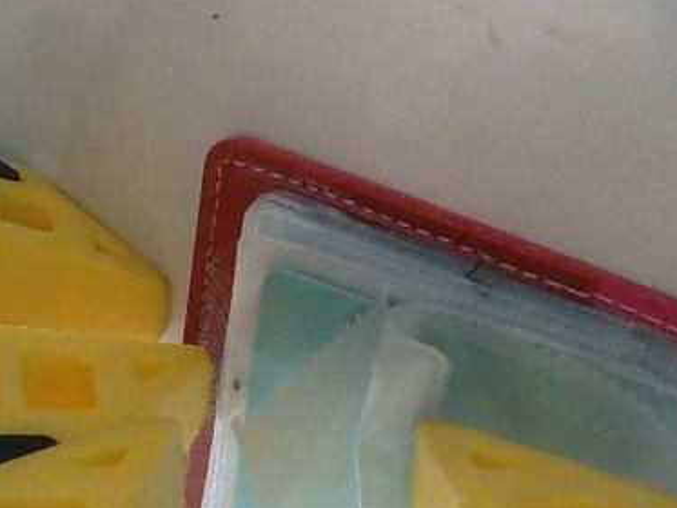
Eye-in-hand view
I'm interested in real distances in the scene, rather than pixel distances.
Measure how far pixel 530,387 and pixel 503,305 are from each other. Approximately 0.011 m
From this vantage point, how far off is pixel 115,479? Approximately 0.074 m
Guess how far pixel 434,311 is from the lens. Approximately 0.100 m
